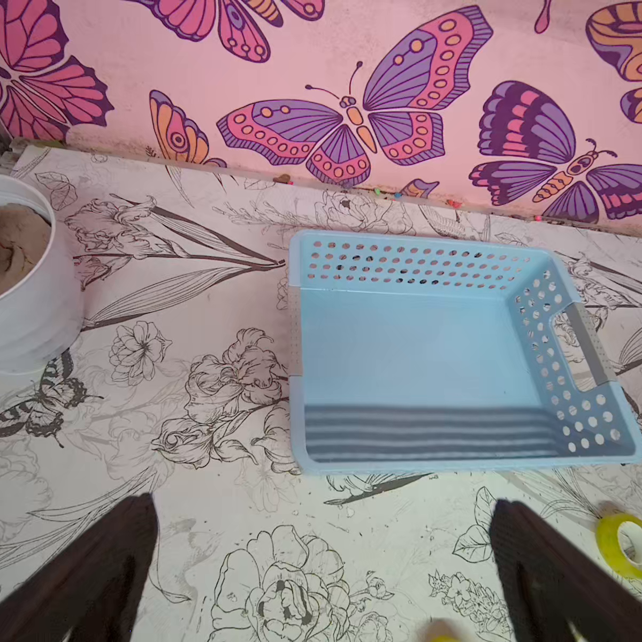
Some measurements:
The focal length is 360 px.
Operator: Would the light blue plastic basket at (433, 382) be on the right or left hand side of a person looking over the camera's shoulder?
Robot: right
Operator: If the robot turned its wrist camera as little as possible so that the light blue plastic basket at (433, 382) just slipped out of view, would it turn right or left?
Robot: left
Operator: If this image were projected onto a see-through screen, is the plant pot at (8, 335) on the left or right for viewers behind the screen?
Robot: right
